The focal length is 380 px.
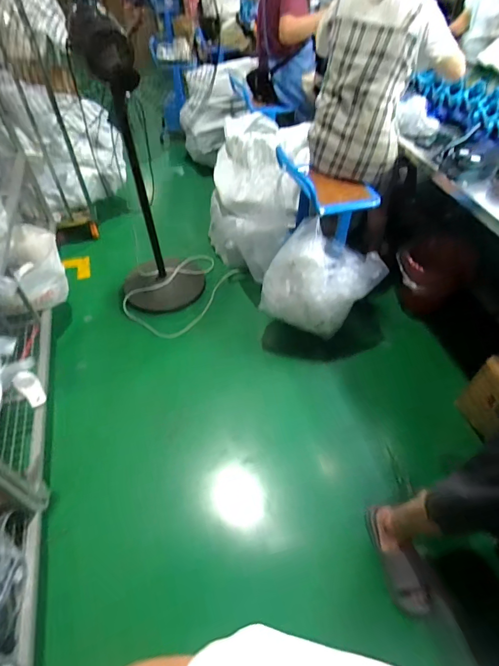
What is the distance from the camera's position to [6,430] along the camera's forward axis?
1.191 meters

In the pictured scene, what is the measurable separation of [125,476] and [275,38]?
7.943 ft

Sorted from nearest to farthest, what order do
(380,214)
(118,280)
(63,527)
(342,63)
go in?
(63,527), (342,63), (380,214), (118,280)

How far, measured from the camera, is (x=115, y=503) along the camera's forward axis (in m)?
1.298

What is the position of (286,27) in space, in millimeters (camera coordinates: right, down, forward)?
(199, -1654, 2035)

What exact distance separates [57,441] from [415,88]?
94.76 inches

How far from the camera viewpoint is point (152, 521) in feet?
4.331

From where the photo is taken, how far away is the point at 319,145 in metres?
1.612

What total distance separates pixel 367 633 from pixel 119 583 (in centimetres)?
77.0

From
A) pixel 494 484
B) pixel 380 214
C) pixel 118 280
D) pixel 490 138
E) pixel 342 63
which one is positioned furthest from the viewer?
pixel 118 280

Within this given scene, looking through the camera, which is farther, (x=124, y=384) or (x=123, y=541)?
(x=124, y=384)

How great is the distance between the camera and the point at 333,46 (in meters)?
1.482

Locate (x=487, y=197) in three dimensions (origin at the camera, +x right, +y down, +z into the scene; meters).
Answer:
(0.884, -0.505, 1.396)

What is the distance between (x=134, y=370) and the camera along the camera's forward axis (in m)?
1.666

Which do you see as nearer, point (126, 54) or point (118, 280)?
point (126, 54)

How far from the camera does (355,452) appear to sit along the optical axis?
1.468m

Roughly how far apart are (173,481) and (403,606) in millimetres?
832

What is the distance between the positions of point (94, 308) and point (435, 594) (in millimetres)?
1766

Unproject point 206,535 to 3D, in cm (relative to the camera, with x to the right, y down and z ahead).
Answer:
(-15.3, 72.6, 134.8)

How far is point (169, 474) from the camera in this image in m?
1.417

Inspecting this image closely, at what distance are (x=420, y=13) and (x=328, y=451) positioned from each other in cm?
167.7

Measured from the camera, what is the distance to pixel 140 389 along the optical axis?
1.627 m

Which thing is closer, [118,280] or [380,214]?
[380,214]
